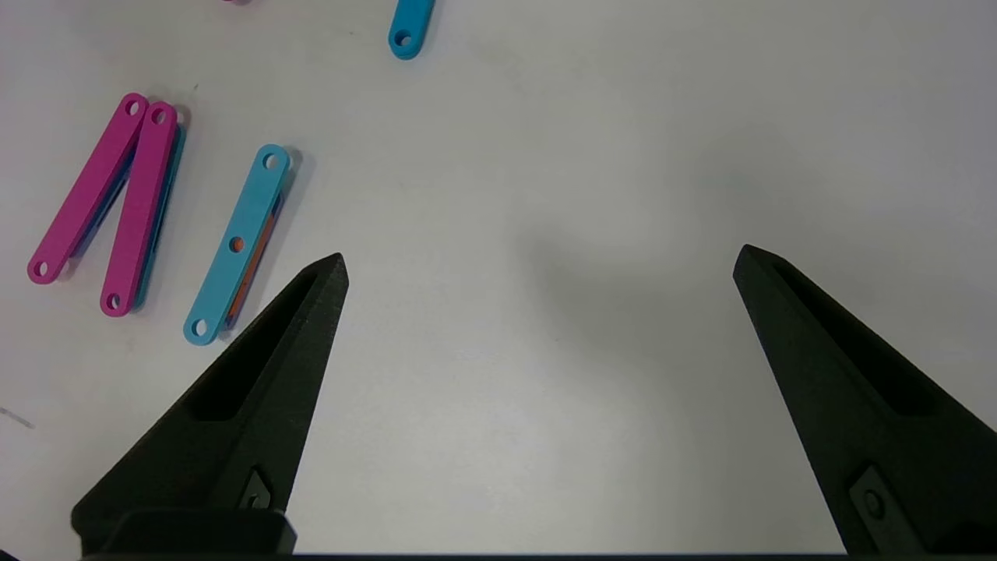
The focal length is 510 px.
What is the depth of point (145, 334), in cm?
29.8
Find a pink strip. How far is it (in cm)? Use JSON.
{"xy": [95, 181], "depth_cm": 30.1}
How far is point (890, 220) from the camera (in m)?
0.232
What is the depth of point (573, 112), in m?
0.265
